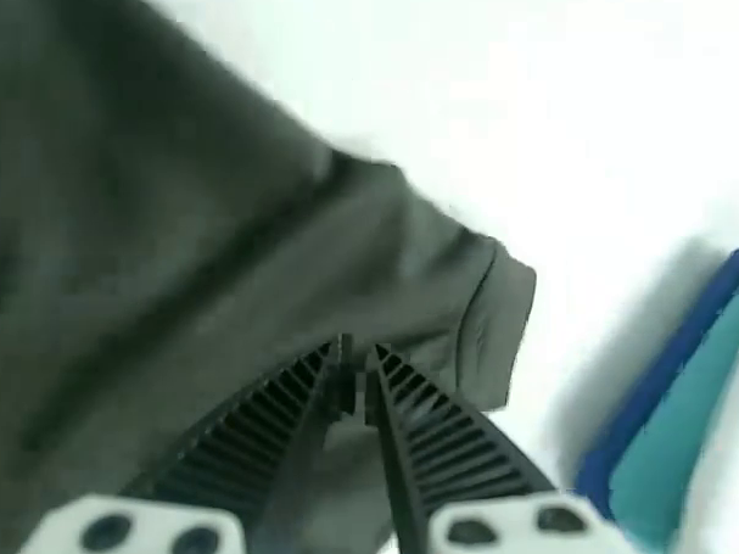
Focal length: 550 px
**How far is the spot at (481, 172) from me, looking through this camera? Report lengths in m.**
0.213 meters.

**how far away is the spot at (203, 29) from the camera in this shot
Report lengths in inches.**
7.5 inches.

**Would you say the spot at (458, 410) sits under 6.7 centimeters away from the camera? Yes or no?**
No.

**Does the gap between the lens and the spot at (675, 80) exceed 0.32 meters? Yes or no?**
No.

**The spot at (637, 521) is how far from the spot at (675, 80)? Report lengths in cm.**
18.0 centimeters.

